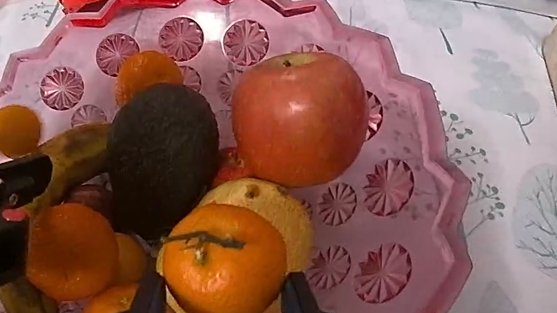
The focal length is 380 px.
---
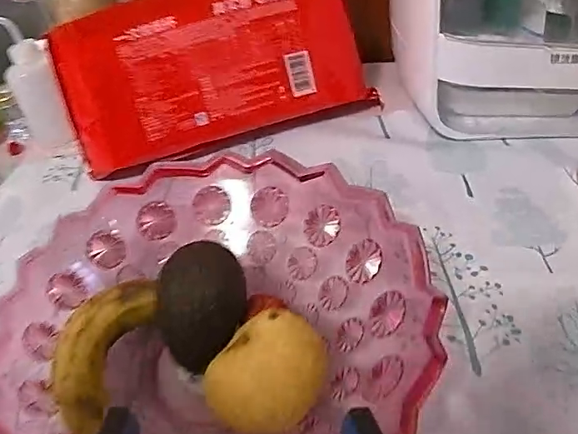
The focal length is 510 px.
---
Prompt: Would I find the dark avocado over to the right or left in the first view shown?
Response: Left.

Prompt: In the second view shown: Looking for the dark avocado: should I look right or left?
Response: Left.

